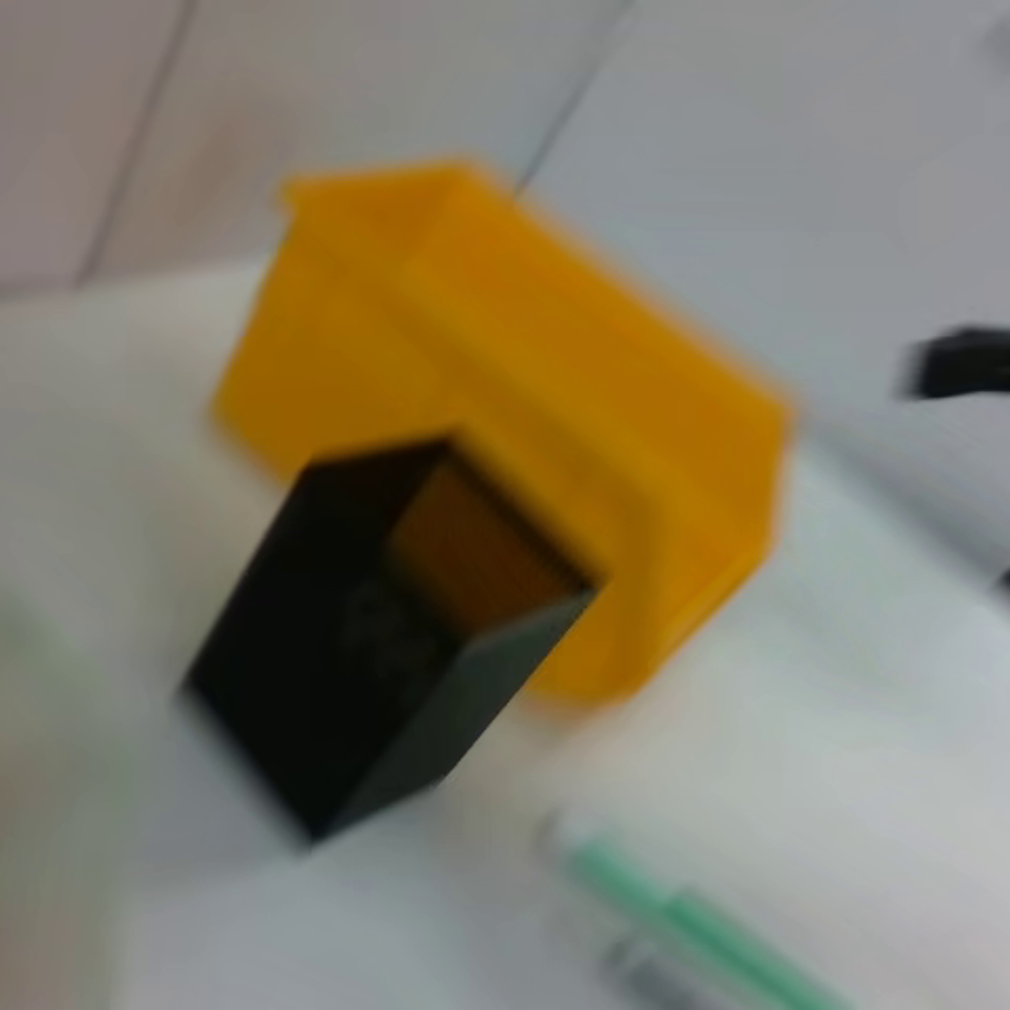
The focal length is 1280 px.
### i need the depth for the bin
(in mm)
581 millimetres.

### What width must the gripper clear to close on the pen holder? (in mm)
118 millimetres.

### From where the camera stands, is the knife or the pen holder closer?
The pen holder.

### How far does the bin at (x=548, y=339) sit from the pen holder at (x=379, y=634)? (in mm)
260 millimetres.

